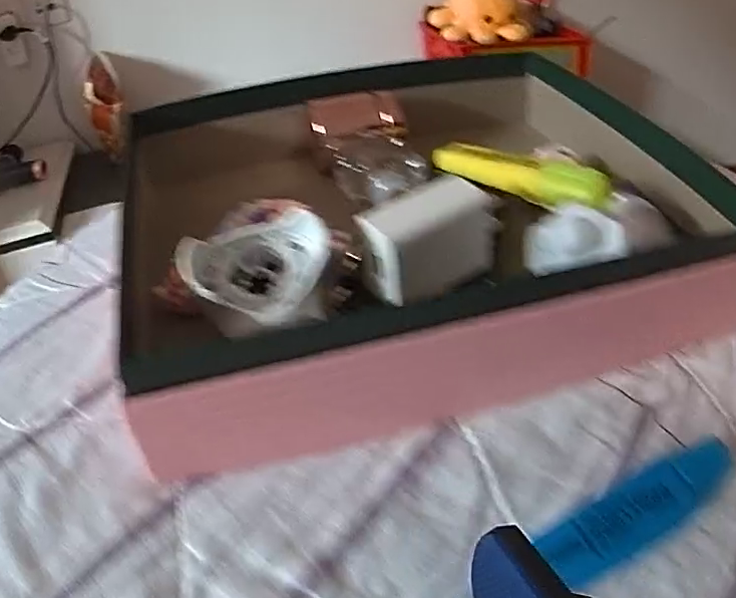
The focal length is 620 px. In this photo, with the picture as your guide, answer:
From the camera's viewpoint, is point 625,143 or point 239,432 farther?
point 625,143

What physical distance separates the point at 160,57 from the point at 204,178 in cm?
95.0

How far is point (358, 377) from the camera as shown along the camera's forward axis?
0.199 metres

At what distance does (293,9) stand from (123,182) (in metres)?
1.067

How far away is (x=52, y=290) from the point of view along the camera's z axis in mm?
298

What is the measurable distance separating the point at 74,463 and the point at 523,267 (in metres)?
0.213

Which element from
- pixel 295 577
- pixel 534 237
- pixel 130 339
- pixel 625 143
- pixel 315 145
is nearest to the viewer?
pixel 295 577

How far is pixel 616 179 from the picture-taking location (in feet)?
1.130

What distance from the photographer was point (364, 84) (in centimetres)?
37.8

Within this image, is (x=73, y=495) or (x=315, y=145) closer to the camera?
(x=73, y=495)

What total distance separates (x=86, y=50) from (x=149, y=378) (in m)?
1.172

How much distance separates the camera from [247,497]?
20.0 cm

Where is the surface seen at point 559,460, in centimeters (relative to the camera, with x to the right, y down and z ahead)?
(7.1, 5.5, 21.1)

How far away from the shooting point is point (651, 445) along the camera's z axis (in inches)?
8.39

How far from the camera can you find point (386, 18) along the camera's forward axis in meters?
1.258

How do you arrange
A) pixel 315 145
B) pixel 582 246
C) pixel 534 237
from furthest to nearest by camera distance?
pixel 315 145, pixel 534 237, pixel 582 246

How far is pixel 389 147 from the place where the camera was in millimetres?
341

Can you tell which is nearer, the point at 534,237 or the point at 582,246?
the point at 582,246

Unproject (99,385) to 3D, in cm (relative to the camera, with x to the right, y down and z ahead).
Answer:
(-11.2, 3.6, 24.1)

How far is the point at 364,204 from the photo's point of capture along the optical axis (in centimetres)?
32.9

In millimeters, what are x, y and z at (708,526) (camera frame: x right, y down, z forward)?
(125, 73, 184)

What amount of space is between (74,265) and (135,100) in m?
1.023

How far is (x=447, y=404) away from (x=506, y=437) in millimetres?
26
